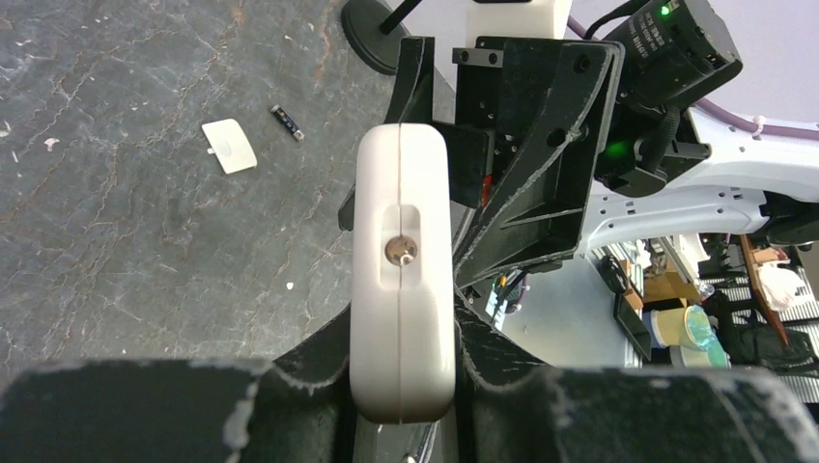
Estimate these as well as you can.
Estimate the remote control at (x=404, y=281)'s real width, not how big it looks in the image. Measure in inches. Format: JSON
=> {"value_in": 0.7}
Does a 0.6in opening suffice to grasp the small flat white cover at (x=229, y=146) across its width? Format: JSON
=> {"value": false}
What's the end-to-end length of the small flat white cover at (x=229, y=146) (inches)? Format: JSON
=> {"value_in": 2.0}
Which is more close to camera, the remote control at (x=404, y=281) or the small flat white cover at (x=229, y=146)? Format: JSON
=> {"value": "remote control"}
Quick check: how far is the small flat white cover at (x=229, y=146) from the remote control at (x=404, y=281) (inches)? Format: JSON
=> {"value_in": 14.4}
